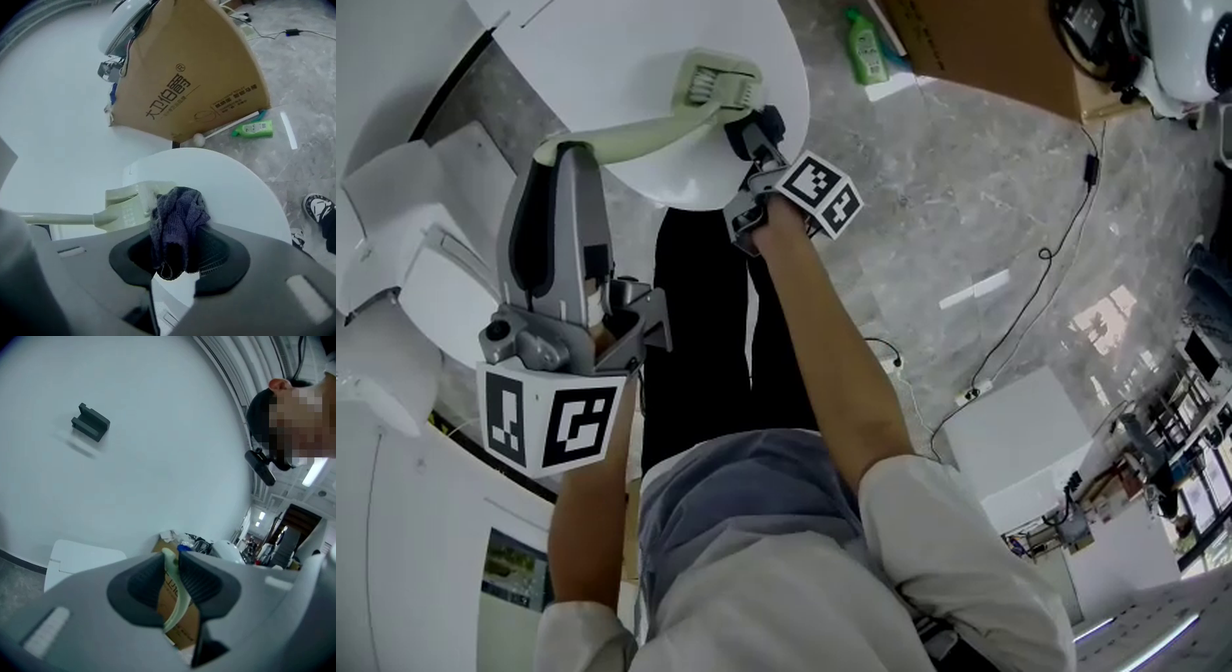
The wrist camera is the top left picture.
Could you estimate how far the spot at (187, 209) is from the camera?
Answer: Looking through the camera, the spot at (187, 209) is about 9.3 cm away.
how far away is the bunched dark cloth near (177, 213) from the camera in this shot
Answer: The bunched dark cloth near (177, 213) has a depth from the camera of 9.0 cm.
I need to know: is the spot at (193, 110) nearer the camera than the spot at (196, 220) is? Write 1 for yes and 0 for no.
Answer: 0
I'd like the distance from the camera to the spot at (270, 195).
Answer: From the lens, the spot at (270, 195) is about 5.8 cm away.
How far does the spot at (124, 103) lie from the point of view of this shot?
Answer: Along the camera's viewing axis, the spot at (124, 103) is 48.5 cm out.
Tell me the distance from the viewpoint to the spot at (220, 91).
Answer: The spot at (220, 91) lies at roughly 34.9 cm from the camera.
